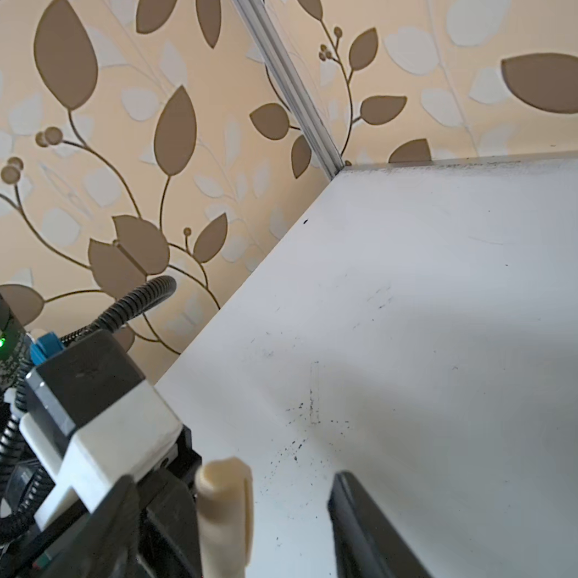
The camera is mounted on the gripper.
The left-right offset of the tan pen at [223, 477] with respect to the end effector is 0.2 cm to the left.
